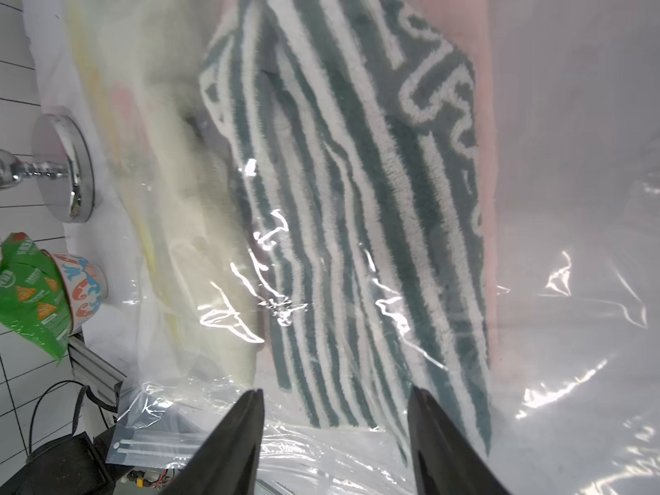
What distance is the spot at pixel (109, 384) from the camera at, in cm? Reply in plain English. Somewhere near 48.4 cm.
What's the depth of the spot at pixel (64, 206) in this frame, in cm? Reply in plain English. That's 41.5 cm.
dist the spot at pixel (624, 391) to the spot at pixel (109, 384), in cm? Reply in plain English. 65.0 cm or so.
Which one is closer up, the spot at pixel (47, 317) or the spot at pixel (32, 124)? Reply in plain English. The spot at pixel (47, 317) is the nearer one.
Compute the depth of the spot at pixel (112, 336) in camera coordinates. [cm] Reply in plain English. 45.6 cm.
Which of the spot at pixel (470, 397) or the spot at pixel (624, 391) is the shorter distance from the camera? Reply in plain English. The closer one is the spot at pixel (624, 391).
The spot at pixel (112, 336) is how far from the spot at pixel (47, 317), in cm? Reply in plain English. approx 11.4 cm
